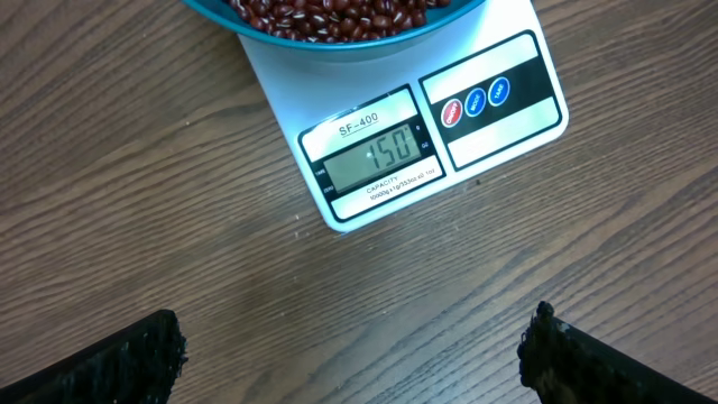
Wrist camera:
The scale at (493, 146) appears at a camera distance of 20.8 centimeters.
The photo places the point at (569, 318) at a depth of 22.8 centimeters.
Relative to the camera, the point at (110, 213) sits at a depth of 22.4 centimeters.
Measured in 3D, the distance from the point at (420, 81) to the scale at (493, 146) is 5.6 centimeters.
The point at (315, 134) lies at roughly 20.3 centimeters from the camera.
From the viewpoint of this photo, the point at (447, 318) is 22.8 centimeters away.
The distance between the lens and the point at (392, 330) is 22.8 centimeters.
